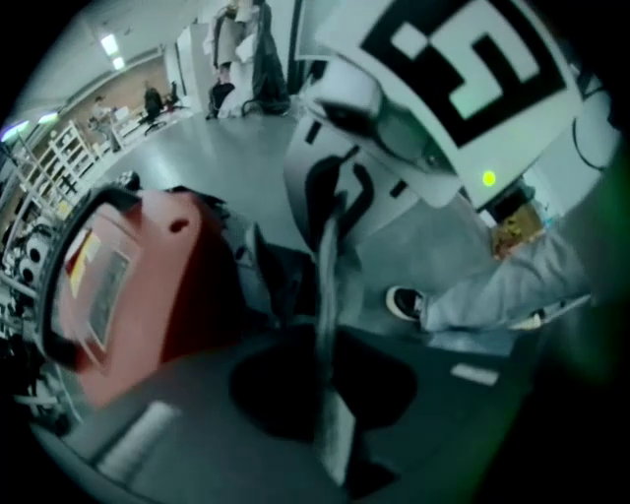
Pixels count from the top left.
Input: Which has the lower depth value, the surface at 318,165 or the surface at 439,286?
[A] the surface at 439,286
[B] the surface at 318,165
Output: B
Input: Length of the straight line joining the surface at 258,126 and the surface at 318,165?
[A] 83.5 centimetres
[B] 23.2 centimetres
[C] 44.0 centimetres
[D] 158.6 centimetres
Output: D
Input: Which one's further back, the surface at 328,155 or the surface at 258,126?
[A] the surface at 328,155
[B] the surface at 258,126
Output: B
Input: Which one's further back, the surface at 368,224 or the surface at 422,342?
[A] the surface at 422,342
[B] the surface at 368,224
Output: A
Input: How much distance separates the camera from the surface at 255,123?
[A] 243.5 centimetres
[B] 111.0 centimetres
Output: B
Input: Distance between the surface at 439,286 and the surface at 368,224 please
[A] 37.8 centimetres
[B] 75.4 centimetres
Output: B
